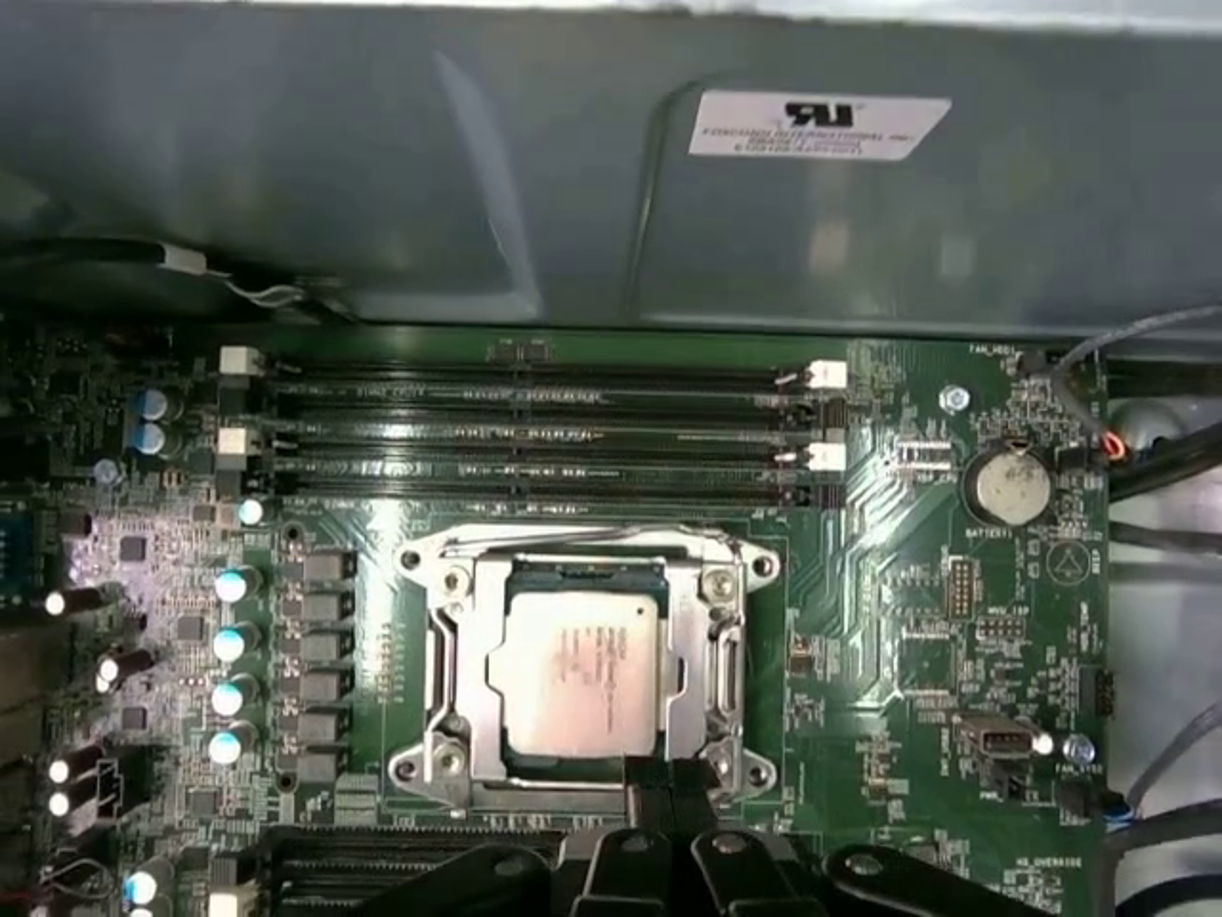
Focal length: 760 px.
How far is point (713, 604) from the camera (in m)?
0.198
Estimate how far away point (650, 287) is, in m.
0.170
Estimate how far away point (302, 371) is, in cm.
20.0
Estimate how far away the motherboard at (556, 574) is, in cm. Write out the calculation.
Actual span ≈ 13.7 cm
Edges: (556, 333), (556, 847)
Span in pixels = 847 - 333 = 514 px
Depth = focal length × actual span / span in pixels = 760 × 13.7 / 514 = 20.3 cm
